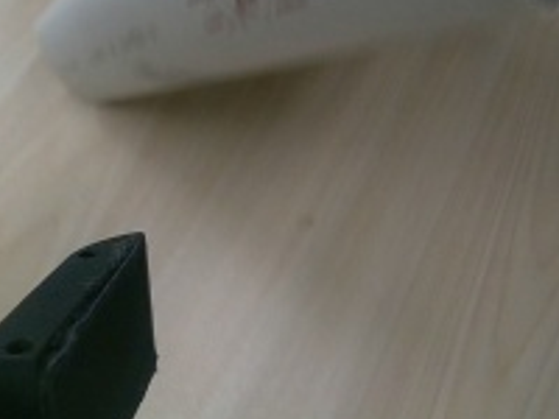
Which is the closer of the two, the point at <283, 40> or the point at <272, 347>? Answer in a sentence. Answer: In the depth comparison of the point at <283, 40> and the point at <272, 347>, the closer one is the point at <283, 40>.
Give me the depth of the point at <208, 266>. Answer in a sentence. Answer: The camera sees the point at <208, 266> at a depth of 21.2 cm.
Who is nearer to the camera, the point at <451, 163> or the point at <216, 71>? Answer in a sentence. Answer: Between the point at <451, 163> and the point at <216, 71>, the one that comes first in depth is the point at <216, 71>.
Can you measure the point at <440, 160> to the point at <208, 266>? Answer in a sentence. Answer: Measured point to point, the point at <440, 160> and the point at <208, 266> are 9.3 cm apart.
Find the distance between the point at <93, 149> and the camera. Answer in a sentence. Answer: Relative to the camera, the point at <93, 149> sits at a depth of 23.9 cm.
